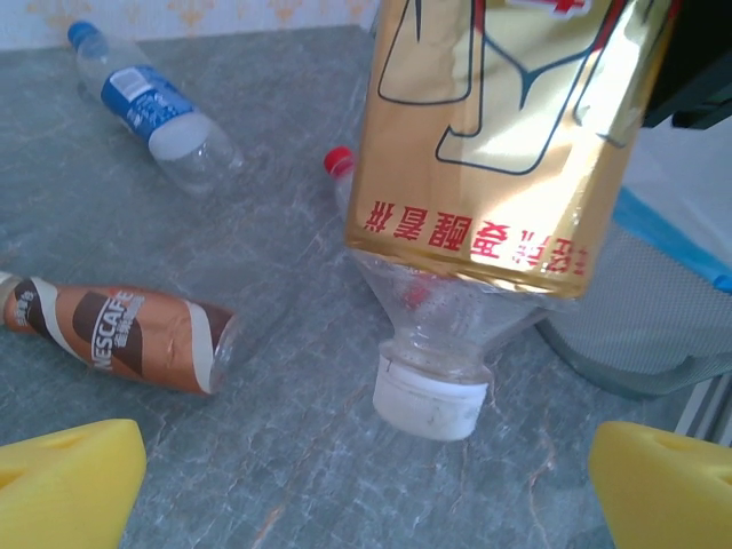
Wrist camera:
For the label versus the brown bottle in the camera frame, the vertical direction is up.
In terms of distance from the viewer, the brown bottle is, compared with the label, closer.
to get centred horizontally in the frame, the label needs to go right.
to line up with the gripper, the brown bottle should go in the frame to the right.
